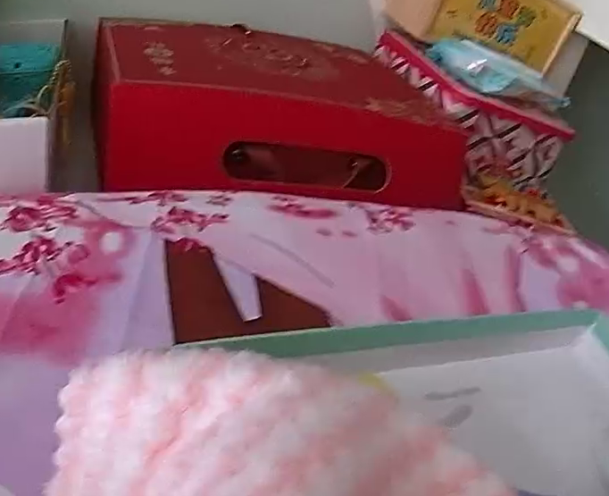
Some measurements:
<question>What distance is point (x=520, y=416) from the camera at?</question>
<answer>Roughly 10.2 inches</answer>
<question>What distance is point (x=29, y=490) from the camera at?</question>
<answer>Roughly 6.5 inches</answer>
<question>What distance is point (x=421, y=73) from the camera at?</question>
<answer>Roughly 23.9 inches</answer>
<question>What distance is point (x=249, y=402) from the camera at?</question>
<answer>Roughly 6.0 inches</answer>
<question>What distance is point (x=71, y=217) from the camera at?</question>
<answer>Roughly 11.8 inches</answer>
